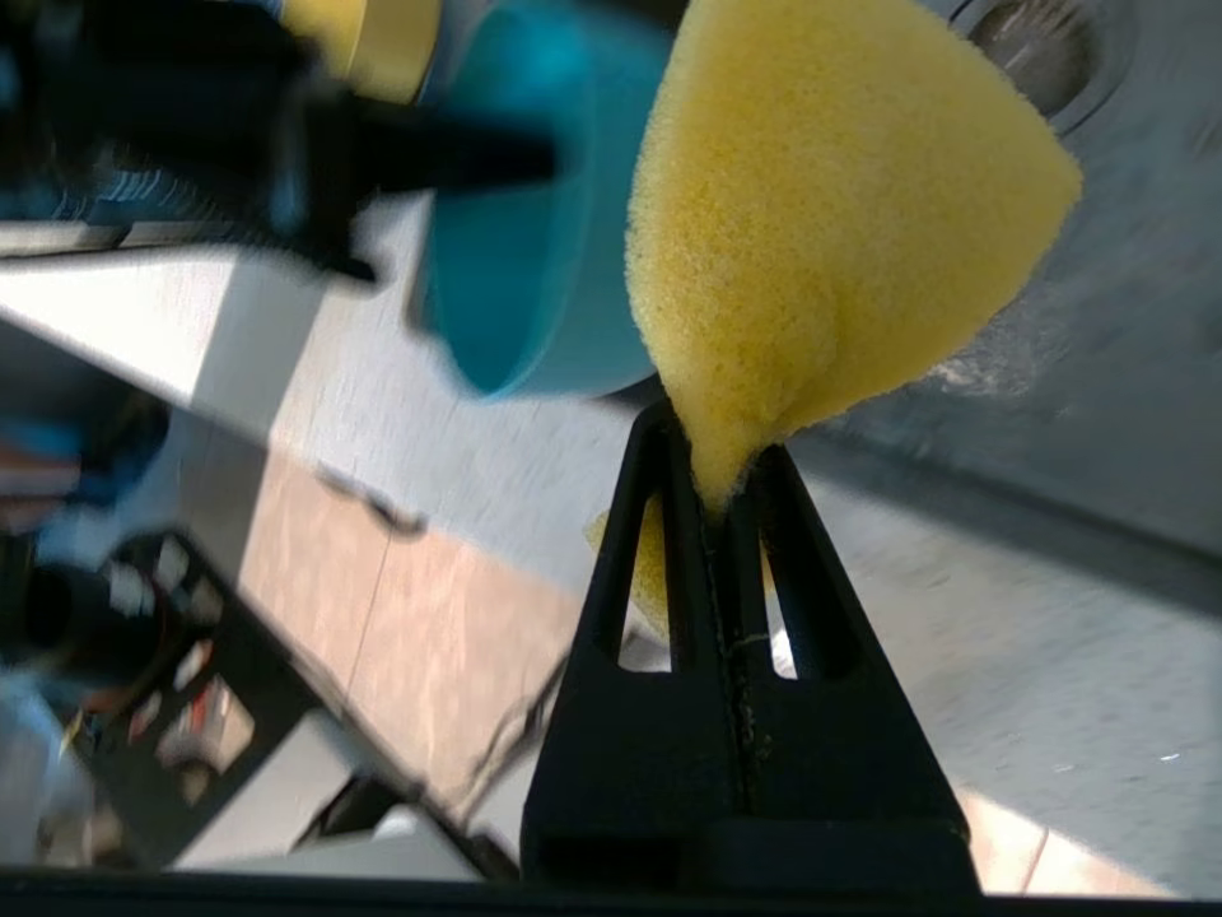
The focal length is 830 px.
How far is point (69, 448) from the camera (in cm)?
186.4
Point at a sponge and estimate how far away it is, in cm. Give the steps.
Pixel: (856, 182)
Endpoints: (631, 306), (991, 64)
Size in pixels = sqrt((991 - 631)^2 + (306 - 64)^2) = 434 px
Real size ≈ 5.7 cm
Distance from the camera = focal length * real size / size in pixels = 830 * 5.7 / 434 = 10.9 cm
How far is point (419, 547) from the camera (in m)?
1.651
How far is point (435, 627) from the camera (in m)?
1.627
